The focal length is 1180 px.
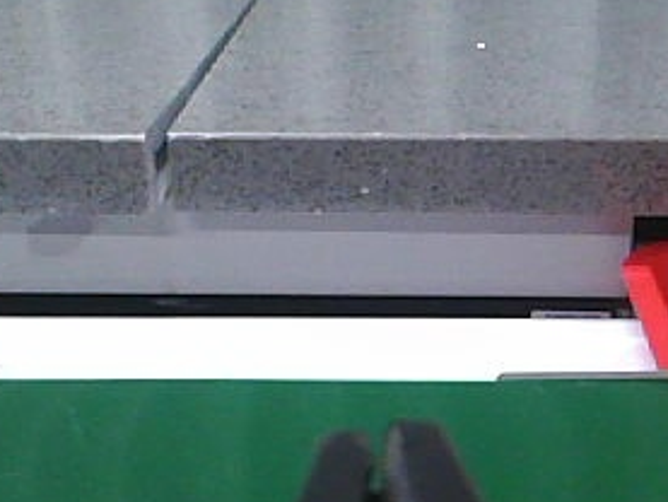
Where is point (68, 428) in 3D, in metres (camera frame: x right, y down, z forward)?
(-0.080, 0.054, 0.368)

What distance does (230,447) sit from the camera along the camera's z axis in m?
0.356

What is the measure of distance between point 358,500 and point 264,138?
0.443 meters

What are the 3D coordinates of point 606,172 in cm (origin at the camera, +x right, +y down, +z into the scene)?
(12.2, -3.5, 52.7)

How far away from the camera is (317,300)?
23.12 inches

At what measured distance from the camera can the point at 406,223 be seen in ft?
1.847

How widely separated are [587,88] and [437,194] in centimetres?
11.3

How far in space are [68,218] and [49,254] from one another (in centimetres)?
2.5

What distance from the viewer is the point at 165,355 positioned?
55.6cm

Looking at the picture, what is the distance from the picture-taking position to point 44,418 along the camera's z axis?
0.374 m

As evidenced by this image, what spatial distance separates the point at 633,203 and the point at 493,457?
22.1cm

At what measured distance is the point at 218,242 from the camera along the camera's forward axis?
1.883 ft

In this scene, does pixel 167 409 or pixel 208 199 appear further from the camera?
pixel 208 199

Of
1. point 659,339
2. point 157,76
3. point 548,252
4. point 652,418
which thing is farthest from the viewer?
point 157,76

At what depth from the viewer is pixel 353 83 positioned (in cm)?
60.5

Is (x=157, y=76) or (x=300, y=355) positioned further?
(x=157, y=76)

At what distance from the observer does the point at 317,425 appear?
36.5cm

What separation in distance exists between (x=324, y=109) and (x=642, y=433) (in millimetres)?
264

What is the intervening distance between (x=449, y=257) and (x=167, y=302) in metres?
0.140

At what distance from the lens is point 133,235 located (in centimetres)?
57.2

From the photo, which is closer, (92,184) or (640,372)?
(640,372)

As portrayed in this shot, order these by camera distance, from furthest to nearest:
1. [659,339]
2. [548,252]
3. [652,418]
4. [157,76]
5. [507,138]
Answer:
[157,76], [548,252], [507,138], [659,339], [652,418]

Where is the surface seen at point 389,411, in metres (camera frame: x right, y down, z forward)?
(0.017, 0.050, 0.371)
